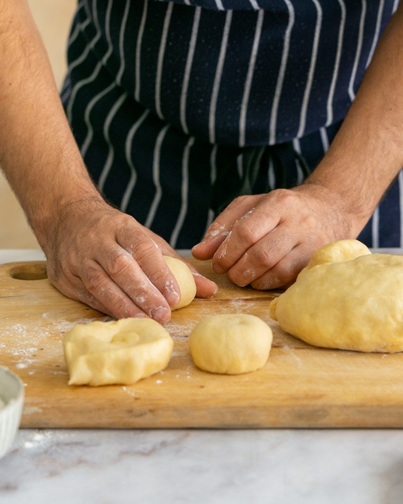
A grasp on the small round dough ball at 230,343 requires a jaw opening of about 6.3 centimetres.
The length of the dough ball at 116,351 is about 8.1 centimetres.
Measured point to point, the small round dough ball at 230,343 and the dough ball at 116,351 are 8.7 centimetres apart.
